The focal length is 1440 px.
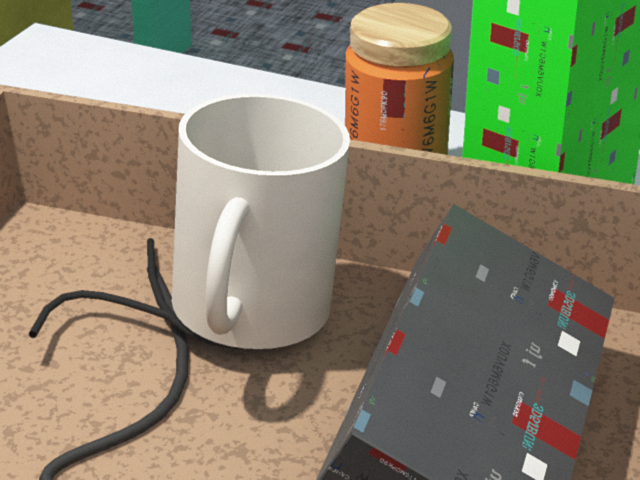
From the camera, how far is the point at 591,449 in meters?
0.663

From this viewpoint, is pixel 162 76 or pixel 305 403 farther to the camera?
pixel 162 76

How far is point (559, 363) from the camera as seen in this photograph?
64.2 centimetres

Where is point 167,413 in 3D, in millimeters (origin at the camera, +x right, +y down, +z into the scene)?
(-72, 82, 680)

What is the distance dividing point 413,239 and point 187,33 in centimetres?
236.2

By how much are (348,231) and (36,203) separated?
19.0 cm

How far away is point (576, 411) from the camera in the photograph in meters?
0.623

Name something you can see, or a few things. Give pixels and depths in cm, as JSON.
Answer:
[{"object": "mug", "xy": [257, 219], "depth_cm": 66.0}]

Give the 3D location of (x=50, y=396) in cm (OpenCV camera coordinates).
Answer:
(-13.0, 7.5, 69.3)

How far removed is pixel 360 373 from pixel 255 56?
2.407 m

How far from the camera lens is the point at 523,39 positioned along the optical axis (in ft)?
2.357

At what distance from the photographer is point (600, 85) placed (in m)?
0.745

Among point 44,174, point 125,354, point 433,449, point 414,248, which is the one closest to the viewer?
point 433,449

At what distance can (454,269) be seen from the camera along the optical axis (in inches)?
25.96

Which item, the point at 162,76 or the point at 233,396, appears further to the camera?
the point at 162,76

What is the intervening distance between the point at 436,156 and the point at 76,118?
204 mm

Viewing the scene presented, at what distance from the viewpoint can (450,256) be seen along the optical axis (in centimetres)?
66.5

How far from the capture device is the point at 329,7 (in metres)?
3.280
